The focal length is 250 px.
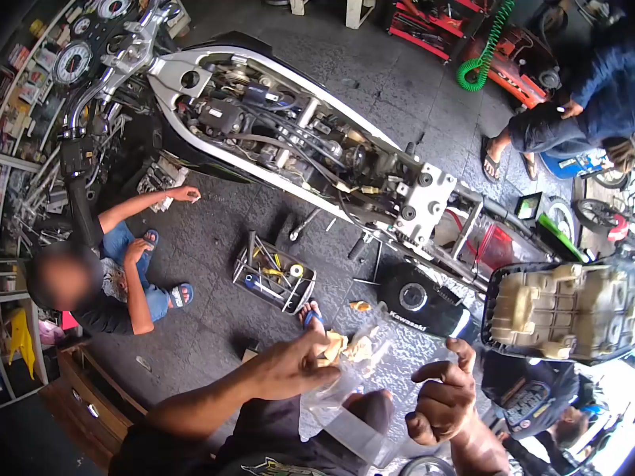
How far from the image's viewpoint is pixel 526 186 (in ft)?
3.496

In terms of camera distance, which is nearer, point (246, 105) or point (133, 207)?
point (246, 105)

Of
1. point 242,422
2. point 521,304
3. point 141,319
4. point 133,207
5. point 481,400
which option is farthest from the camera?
point 481,400

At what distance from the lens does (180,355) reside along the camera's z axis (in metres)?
1.098

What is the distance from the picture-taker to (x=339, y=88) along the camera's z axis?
1126mm

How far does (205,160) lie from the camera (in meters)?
0.448

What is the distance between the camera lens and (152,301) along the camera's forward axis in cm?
75.7

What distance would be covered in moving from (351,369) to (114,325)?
1.061 metres

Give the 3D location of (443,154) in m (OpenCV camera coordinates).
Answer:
(0.650, -0.433, 1.098)

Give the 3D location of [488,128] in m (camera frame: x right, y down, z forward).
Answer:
(1.034, -0.662, 1.100)

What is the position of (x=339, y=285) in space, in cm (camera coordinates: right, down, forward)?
(10.2, 21.8, 110.8)

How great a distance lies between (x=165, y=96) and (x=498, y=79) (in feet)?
5.597

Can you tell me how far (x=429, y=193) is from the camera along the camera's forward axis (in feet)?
1.484

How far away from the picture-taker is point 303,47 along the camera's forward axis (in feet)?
3.698

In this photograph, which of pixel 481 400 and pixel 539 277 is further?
pixel 481 400

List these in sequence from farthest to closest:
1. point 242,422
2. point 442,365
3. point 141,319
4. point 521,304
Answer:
point 141,319 > point 242,422 > point 521,304 > point 442,365

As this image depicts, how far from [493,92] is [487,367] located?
66.29 inches

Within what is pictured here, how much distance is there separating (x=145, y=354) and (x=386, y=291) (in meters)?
1.465

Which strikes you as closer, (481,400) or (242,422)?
(242,422)

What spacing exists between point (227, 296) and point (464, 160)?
139.8 cm

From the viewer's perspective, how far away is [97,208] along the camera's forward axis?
1075 millimetres

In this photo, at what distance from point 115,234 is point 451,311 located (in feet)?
4.858

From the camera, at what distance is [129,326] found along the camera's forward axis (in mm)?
652
